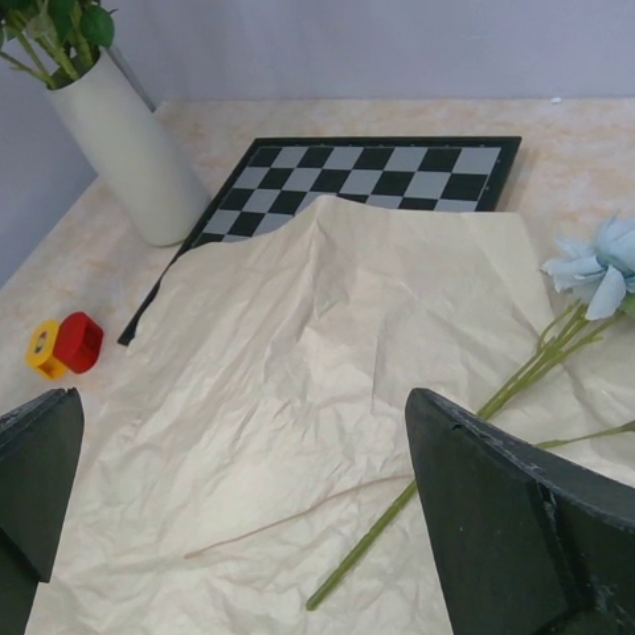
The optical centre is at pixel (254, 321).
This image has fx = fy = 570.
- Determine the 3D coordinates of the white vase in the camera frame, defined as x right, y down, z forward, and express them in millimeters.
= (-128, -177, 595)
